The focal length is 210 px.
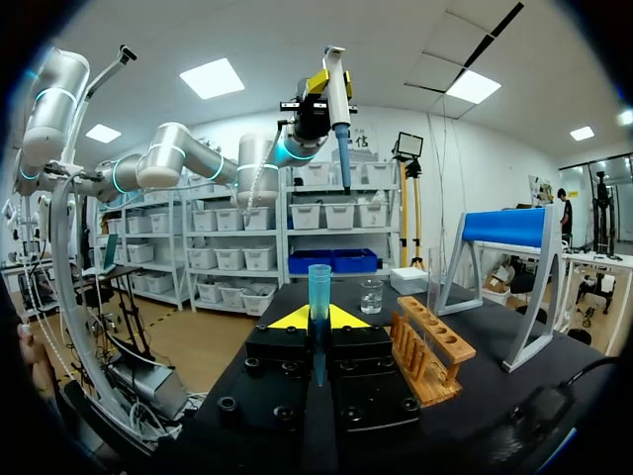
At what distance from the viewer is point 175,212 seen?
227.0 cm

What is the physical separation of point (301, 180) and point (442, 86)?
6.966ft

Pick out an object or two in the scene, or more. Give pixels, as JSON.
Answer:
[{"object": "beaker", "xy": [371, 295]}]

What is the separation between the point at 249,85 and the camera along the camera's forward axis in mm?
1907

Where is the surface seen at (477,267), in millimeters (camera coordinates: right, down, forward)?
(431, 100, 450)

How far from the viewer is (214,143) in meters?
2.547

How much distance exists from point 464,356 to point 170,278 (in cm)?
323.3

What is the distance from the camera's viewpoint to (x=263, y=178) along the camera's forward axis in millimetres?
473

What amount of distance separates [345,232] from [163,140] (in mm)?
1690

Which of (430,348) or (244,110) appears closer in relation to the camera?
(430,348)

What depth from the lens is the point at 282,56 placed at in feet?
4.871

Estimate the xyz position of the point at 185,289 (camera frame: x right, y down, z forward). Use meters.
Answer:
(-1.797, 0.771, 2.274)

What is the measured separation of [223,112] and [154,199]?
5.036ft

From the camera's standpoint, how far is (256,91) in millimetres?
2057

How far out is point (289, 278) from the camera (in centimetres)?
201.3

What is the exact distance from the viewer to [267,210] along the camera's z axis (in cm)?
205.7

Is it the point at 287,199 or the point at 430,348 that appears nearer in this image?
the point at 430,348

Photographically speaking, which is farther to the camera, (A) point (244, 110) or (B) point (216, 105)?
(A) point (244, 110)
